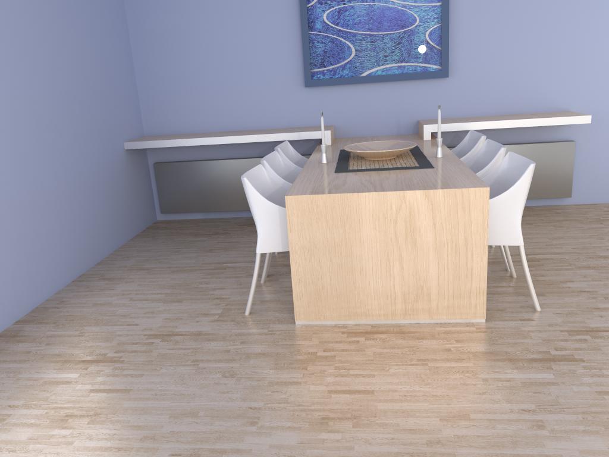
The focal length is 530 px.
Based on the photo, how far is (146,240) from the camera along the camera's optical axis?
15.3 ft

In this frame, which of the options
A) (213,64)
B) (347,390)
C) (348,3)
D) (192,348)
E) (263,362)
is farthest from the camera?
(213,64)

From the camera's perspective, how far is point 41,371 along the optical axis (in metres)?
2.57

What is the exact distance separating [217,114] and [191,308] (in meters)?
2.35

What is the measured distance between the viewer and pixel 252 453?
1910 millimetres

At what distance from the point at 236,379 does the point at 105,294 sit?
4.98 feet

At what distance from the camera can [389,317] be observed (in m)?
2.80

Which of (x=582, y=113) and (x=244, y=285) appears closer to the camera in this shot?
(x=244, y=285)

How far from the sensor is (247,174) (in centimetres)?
312

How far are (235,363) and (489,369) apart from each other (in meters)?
1.16

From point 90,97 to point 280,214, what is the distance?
2187mm

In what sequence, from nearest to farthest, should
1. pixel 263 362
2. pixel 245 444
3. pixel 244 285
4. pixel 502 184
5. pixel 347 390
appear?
pixel 245 444 → pixel 347 390 → pixel 263 362 → pixel 502 184 → pixel 244 285

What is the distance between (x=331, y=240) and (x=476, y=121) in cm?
227

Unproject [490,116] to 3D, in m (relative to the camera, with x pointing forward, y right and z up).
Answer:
(4.63, 1.63, 0.98)

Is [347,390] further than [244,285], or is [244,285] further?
[244,285]

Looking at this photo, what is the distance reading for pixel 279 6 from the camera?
461 centimetres

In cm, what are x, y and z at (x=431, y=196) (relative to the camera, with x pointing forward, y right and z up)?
(259, 62, 16)

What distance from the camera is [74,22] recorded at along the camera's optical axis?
3.92 meters

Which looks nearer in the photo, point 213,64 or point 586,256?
point 586,256

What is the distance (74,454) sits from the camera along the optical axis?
77.5 inches

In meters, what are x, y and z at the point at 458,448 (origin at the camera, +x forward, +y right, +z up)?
(1.86, 0.54, -0.77)

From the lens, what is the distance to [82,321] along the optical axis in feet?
10.2

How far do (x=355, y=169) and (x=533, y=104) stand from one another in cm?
228
